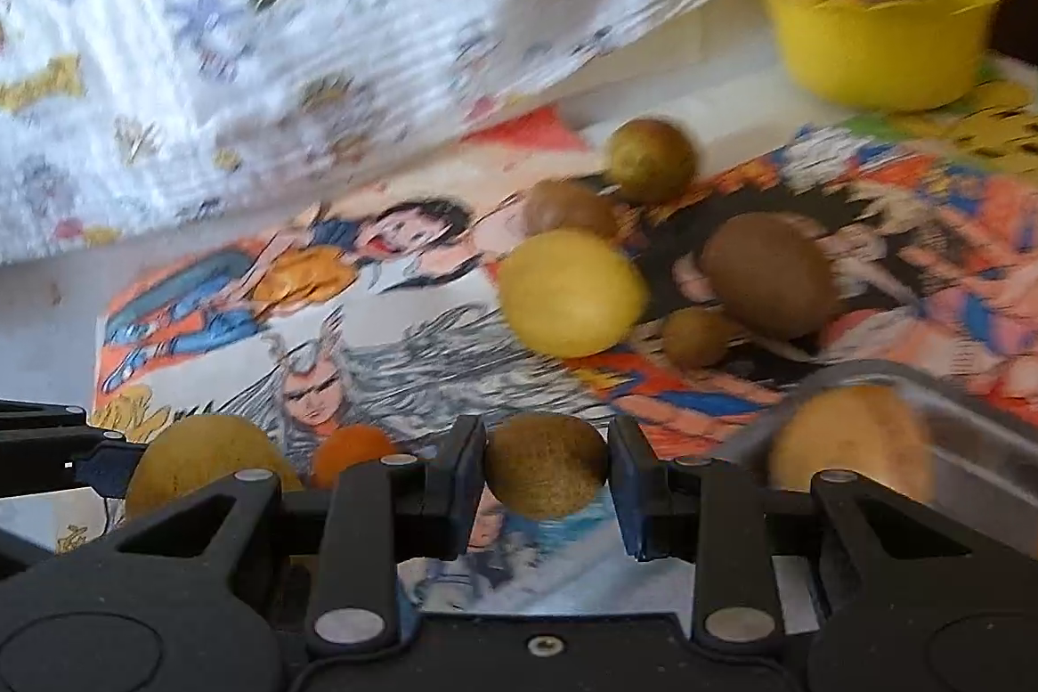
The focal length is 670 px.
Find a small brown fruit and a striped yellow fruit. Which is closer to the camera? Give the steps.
Small brown fruit: at (546, 467), depth ≈ 12.8 cm
Striped yellow fruit: at (851, 444), depth ≈ 16.8 cm
Depths: 12.8 < 16.8
Closer: small brown fruit
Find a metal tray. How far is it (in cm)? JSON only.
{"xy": [1011, 427], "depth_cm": 18.8}
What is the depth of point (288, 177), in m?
0.410
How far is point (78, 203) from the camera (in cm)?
36.1
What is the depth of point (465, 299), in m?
0.346
